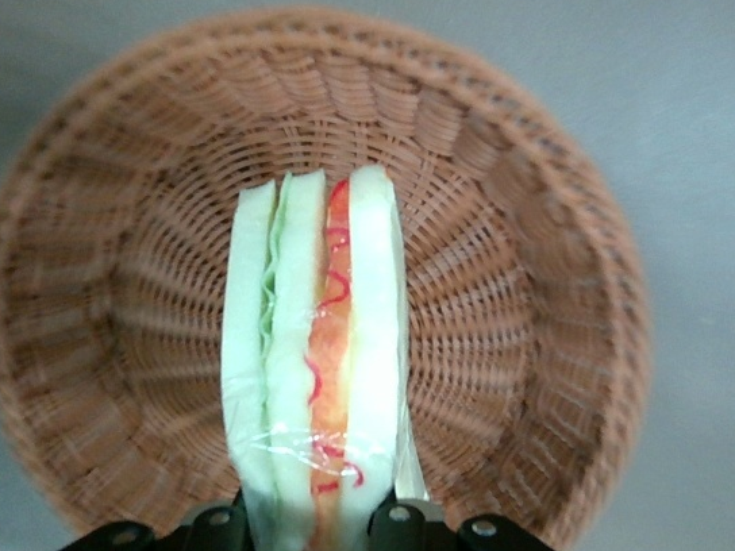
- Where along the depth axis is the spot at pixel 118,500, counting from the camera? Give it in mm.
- 274 millimetres
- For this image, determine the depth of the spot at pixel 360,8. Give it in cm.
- 23.6 centimetres
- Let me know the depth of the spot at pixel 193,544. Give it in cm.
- 10.4 centimetres
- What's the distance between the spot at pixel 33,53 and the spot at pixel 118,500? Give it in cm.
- 22.4 centimetres
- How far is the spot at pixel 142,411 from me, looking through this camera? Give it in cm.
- 28.8 centimetres
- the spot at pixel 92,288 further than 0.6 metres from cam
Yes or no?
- no
